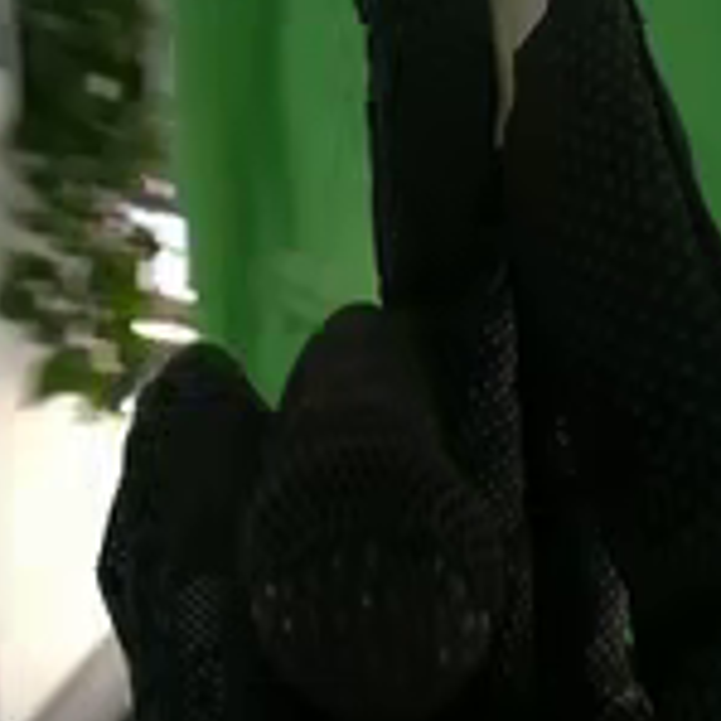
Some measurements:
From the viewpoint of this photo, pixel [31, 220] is 266 centimeters away.
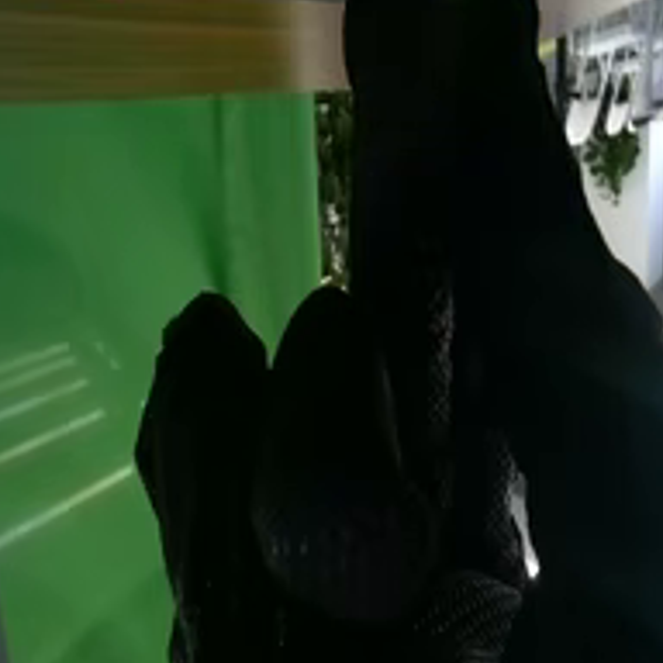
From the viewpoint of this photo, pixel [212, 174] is 119 centimeters away.
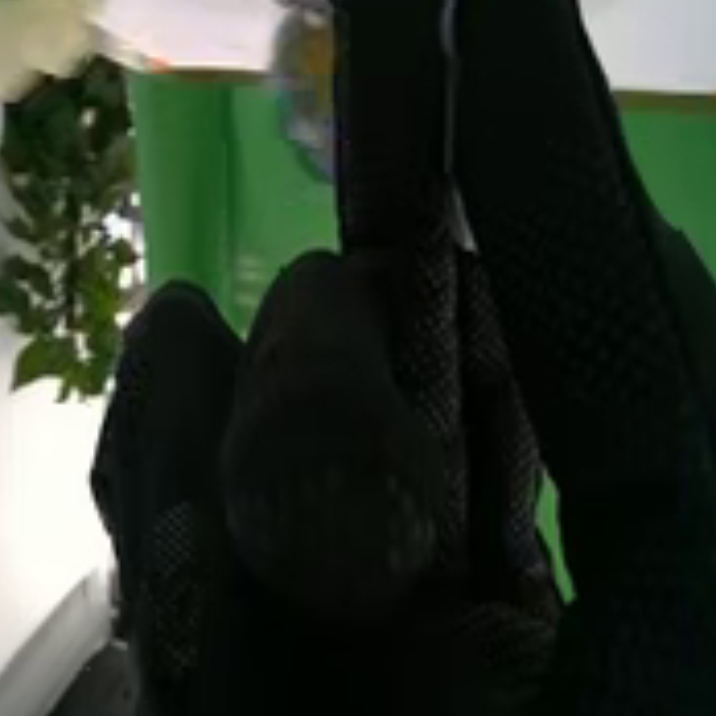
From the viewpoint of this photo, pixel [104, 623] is 320 centimeters away.
